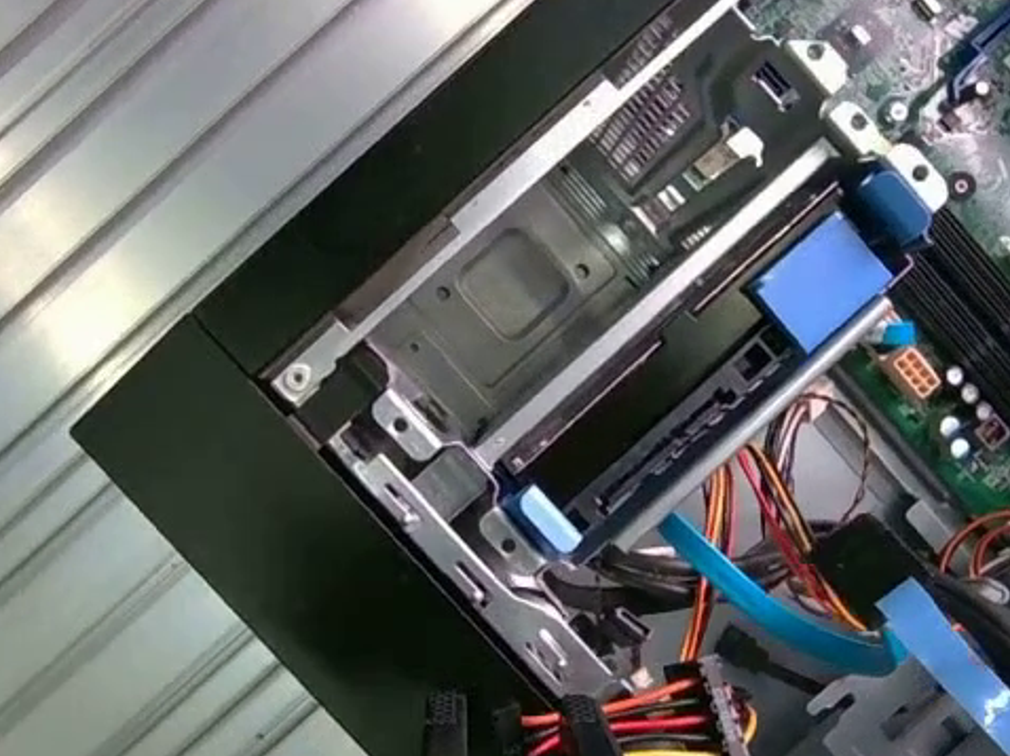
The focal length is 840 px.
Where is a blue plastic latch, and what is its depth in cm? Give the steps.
Position in the image: (533, 509)
Endpoints: (517, 495), (572, 550)
Apparent span = sqrt((572 - 517)^2 + (550 - 495)^2) = 78 px
True span: about 1.7 cm
Depth = focal length * true span / apparent span = 840 * 1.7 / 78 = 18.3 cm
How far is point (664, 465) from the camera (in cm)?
20.0
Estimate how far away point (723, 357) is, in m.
0.192
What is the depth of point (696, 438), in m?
0.199
